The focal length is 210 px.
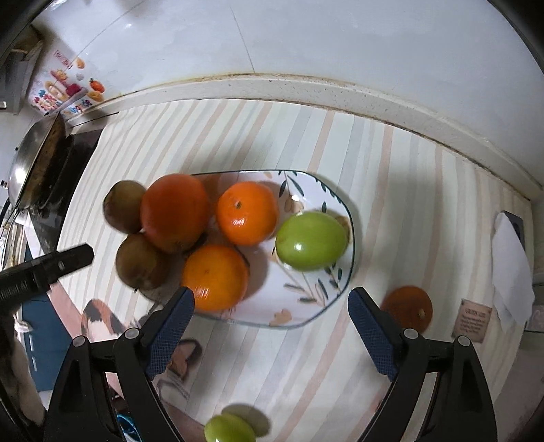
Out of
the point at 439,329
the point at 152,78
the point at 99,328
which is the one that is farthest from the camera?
the point at 152,78

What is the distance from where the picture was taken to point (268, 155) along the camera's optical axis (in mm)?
261

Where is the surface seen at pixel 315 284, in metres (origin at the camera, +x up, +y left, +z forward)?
(-0.060, -0.042, 0.194)

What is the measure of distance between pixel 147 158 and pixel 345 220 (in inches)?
12.80

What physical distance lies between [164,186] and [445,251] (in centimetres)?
31.3

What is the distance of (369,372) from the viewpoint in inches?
6.47

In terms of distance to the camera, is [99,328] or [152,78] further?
[152,78]

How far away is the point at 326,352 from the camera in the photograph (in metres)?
0.18

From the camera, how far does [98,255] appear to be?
0.28m

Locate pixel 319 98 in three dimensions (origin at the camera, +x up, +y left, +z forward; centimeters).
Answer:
(17.2, -6.7, 25.7)

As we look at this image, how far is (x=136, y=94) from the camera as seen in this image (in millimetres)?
341

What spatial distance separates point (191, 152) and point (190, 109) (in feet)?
0.35

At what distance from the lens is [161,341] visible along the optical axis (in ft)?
0.22

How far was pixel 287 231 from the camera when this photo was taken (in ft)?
0.57

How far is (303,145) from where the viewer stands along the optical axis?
0.26 m

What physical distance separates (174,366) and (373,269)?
266mm

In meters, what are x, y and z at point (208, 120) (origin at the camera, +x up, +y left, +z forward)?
(0.162, 0.100, 0.304)

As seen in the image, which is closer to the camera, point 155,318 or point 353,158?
point 155,318

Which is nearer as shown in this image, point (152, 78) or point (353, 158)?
point (353, 158)

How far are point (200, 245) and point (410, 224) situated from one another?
24.2 cm

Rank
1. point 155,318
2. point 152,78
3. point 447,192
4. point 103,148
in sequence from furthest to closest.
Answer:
point 103,148, point 152,78, point 447,192, point 155,318

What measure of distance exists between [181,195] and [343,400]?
0.27m

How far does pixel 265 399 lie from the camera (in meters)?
0.17
